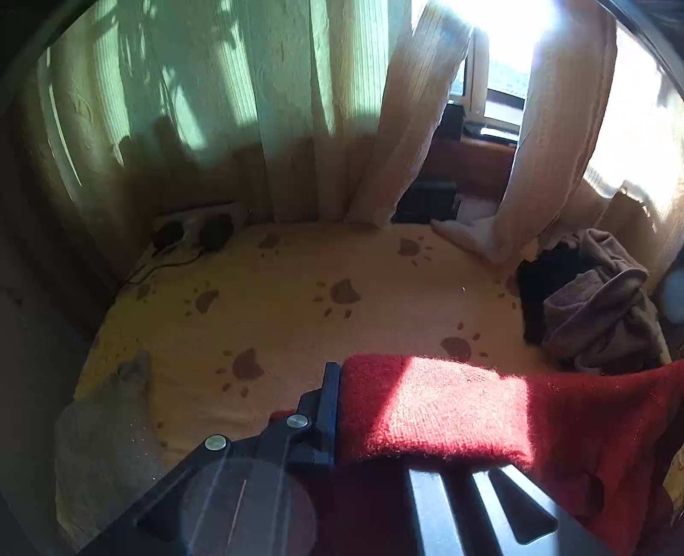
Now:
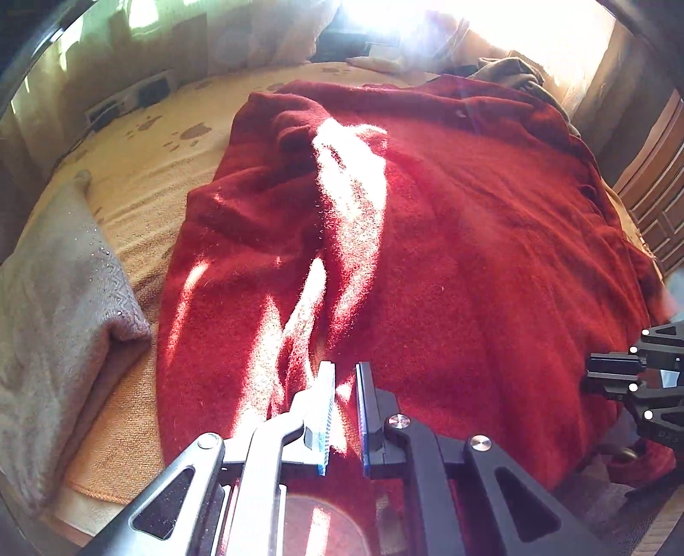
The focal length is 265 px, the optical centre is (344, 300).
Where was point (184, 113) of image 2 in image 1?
[244, 305]
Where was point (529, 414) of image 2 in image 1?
out of view
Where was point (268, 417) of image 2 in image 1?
out of view
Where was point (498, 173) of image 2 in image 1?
hidden
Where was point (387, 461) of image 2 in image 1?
on the gripper
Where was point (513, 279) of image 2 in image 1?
out of view
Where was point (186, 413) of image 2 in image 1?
out of view
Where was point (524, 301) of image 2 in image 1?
out of view
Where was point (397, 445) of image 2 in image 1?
on the gripper
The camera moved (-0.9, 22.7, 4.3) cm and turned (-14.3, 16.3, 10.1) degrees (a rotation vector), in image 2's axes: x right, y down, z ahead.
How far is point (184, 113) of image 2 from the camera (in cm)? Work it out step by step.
In image 1: (244, 305)
Lens distortion: too large to triangulate
Depth ≈ 25.6 cm
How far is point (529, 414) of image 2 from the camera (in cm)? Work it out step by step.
In image 1: out of view, so can't triangulate
Depth ≈ 11.5 cm
